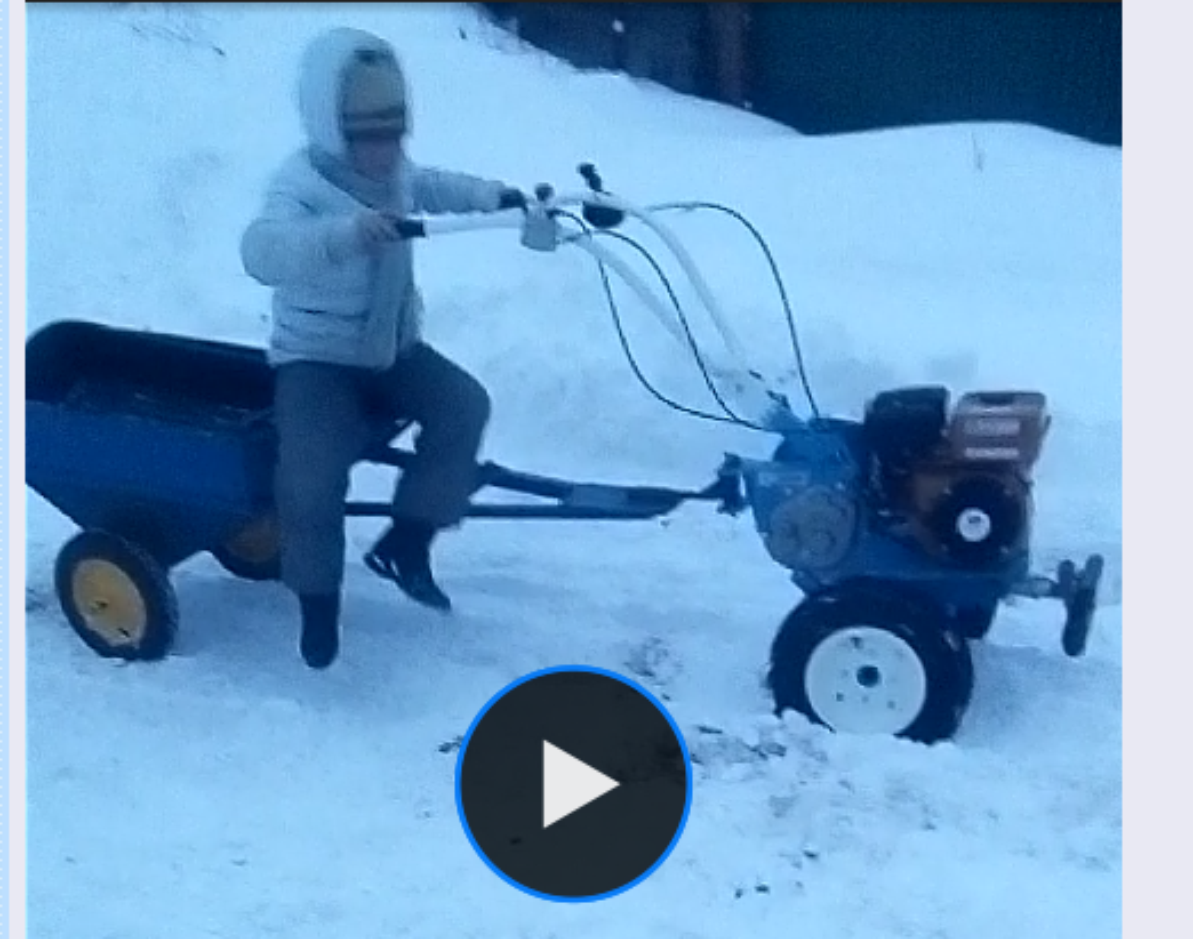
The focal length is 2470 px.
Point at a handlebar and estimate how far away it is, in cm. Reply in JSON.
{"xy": [611, 215], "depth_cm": 496.5}
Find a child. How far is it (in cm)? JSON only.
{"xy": [359, 330], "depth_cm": 496.3}
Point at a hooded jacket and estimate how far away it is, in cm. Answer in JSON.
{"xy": [327, 234], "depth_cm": 481.0}
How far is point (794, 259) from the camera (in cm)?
496.7
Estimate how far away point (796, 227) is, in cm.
497.9
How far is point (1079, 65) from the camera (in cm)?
490.3
